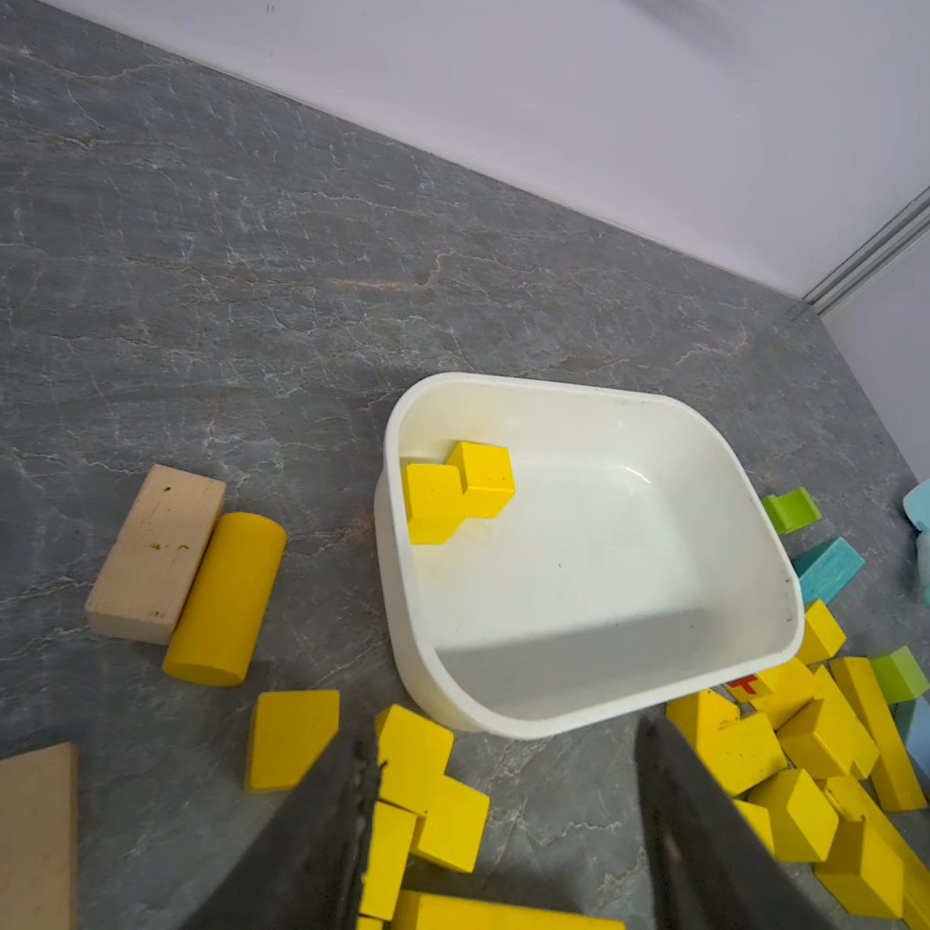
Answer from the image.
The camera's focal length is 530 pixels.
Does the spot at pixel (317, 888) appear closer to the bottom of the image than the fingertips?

yes

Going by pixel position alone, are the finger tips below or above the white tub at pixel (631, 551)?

below

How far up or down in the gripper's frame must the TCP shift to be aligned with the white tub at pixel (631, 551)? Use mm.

128 down

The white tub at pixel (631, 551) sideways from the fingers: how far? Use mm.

92 right

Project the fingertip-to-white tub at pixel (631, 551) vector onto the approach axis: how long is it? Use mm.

227

